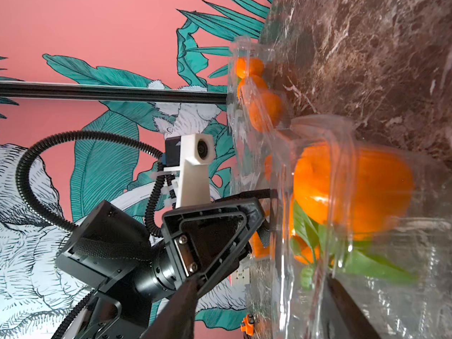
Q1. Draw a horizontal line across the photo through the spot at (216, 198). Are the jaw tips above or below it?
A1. below

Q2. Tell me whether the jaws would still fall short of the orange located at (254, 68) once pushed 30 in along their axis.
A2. no

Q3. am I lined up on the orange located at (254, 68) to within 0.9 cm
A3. no

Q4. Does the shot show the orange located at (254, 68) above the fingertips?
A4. yes

